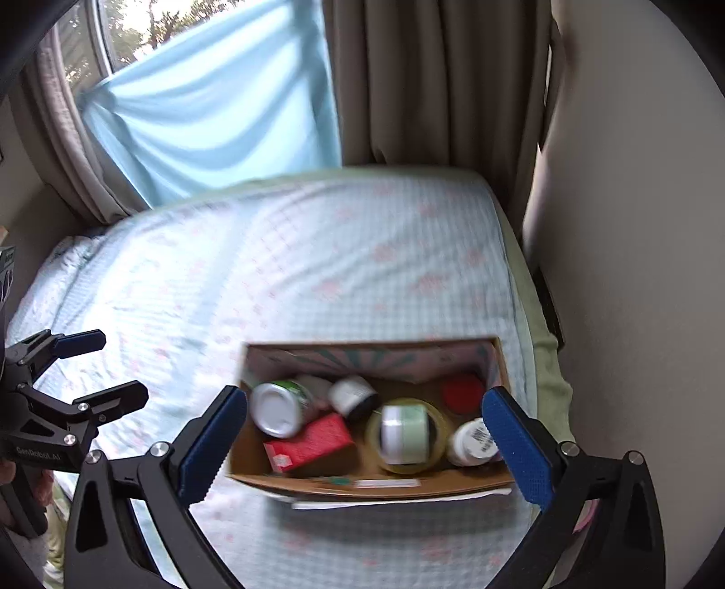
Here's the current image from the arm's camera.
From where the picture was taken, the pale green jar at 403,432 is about 26.2 cm away.
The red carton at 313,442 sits 31.0 cm from the camera.
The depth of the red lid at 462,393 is 31.7 cm.
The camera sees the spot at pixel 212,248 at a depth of 60.1 cm.
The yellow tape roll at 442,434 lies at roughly 29.4 cm from the camera.
